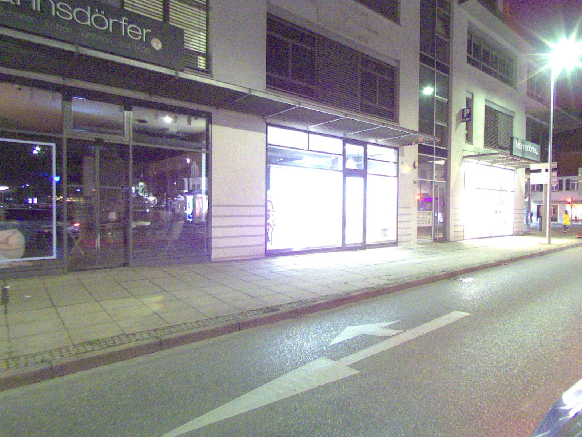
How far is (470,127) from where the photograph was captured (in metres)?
17.3

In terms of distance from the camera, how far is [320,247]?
1098 centimetres

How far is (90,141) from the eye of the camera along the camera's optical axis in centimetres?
711

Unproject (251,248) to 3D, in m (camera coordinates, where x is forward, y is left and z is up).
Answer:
(9.42, 1.03, -0.75)

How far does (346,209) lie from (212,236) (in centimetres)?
535

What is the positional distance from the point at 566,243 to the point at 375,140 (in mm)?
10190

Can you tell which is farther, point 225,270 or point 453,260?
point 453,260

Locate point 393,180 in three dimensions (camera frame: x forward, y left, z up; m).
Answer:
(13.73, -3.87, 1.38)

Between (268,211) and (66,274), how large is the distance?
4883mm

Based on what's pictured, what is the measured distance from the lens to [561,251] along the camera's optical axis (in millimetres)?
13793

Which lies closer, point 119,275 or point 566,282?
point 119,275

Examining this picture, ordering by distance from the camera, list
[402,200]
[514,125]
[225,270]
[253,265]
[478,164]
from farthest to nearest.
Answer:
[514,125]
[478,164]
[402,200]
[253,265]
[225,270]

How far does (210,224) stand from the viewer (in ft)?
28.3

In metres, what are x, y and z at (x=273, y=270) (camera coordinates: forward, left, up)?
(7.82, 0.39, -1.09)

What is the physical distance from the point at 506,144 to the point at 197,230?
59.0ft

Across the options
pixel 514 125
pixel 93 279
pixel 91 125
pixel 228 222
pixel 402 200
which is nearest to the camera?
pixel 93 279

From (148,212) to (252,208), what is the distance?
23.2 ft

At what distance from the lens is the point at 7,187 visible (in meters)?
26.0

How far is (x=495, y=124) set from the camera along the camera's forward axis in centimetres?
1943

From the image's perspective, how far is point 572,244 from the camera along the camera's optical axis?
1602 cm

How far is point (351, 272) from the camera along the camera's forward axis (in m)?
7.87

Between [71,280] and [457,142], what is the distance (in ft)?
51.0

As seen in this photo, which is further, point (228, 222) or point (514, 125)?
point (514, 125)
